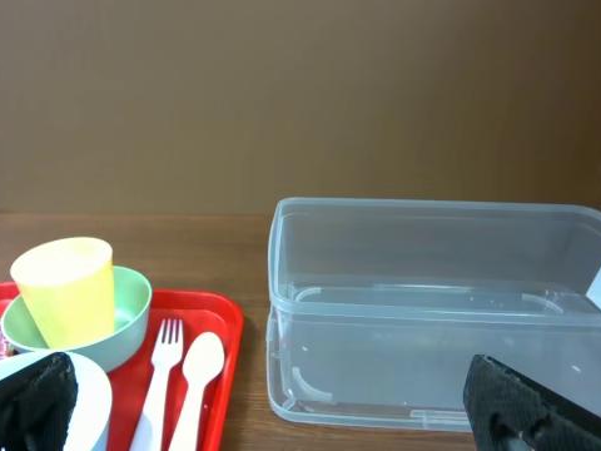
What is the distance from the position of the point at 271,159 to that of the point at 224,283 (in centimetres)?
21.8

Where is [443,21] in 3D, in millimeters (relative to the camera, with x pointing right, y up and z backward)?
(181, 259, -527)

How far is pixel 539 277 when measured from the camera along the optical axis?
1.487 ft

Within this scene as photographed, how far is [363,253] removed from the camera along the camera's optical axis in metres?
0.446

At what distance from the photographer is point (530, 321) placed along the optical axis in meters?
0.263

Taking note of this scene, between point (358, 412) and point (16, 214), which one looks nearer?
point (358, 412)

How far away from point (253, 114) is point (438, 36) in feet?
0.858

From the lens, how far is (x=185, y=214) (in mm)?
621

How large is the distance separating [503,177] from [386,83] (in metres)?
0.232

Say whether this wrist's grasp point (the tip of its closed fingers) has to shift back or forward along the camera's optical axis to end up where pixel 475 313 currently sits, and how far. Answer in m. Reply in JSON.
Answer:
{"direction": "forward", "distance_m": 0.166}

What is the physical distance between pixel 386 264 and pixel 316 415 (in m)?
0.200

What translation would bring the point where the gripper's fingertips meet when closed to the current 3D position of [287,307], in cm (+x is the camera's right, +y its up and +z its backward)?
(-0.2, -1.8, -16.5)

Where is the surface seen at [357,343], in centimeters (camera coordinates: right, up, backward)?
(3.8, -8.1, -28.2)

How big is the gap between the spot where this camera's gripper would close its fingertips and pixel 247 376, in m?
0.262

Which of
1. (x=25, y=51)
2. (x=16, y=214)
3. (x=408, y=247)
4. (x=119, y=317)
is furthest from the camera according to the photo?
(x=16, y=214)

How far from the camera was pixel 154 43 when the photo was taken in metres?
0.519

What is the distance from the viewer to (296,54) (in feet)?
1.758

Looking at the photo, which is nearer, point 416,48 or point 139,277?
point 139,277

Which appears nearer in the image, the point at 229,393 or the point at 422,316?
the point at 422,316

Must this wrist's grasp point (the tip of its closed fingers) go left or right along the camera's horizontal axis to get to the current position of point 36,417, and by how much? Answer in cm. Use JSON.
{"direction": "left", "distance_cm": 4.5}

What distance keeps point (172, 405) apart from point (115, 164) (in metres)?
0.404

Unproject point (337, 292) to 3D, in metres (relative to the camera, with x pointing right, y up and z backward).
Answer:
(0.039, -0.072, -0.444)

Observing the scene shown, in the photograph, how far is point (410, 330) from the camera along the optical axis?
0.268 meters

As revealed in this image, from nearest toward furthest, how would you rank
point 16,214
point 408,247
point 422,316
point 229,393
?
1. point 422,316
2. point 229,393
3. point 408,247
4. point 16,214

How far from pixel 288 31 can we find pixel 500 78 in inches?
11.41

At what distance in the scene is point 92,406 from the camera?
0.246 m

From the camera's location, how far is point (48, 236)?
54.0cm
